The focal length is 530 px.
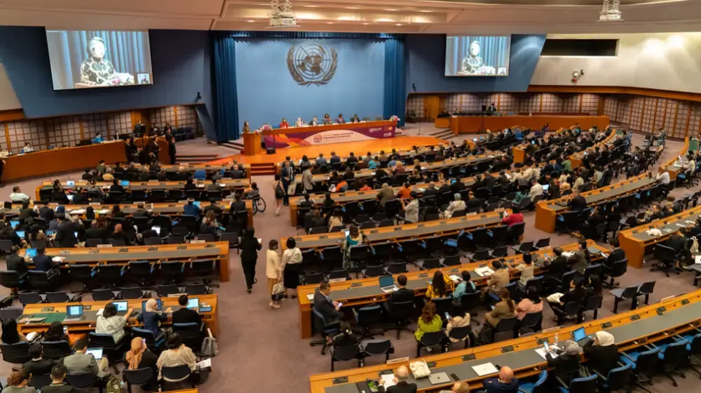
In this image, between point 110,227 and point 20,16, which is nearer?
point 110,227

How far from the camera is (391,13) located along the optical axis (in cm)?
2544

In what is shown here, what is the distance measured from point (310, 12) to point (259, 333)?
1790 cm

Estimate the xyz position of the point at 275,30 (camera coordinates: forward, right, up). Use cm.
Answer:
(2623, -367, 815)

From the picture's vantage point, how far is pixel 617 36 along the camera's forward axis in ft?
108

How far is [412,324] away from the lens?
9.89m

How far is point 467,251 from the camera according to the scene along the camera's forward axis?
1327cm

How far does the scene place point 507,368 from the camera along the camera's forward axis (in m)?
6.65

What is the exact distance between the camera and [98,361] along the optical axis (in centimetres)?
768

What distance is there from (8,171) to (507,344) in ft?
66.1

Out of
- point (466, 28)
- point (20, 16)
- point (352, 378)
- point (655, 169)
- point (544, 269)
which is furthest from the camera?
point (466, 28)

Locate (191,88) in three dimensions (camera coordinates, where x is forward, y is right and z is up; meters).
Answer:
(25.34, -7.54, 5.11)

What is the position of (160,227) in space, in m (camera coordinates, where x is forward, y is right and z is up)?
(13.29, -4.72, -0.78)

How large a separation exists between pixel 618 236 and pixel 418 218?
492 centimetres

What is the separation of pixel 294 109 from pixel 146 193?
47.0 feet

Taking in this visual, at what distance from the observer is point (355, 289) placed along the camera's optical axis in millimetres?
9570

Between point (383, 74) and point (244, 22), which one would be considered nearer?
point (244, 22)

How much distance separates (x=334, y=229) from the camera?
12.7m

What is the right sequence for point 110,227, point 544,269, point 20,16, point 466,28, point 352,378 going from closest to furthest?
point 352,378 < point 544,269 < point 110,227 < point 20,16 < point 466,28

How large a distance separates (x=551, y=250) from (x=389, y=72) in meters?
21.3

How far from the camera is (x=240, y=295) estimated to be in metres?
11.1

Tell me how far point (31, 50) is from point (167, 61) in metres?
5.57

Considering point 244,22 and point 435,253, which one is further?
point 244,22
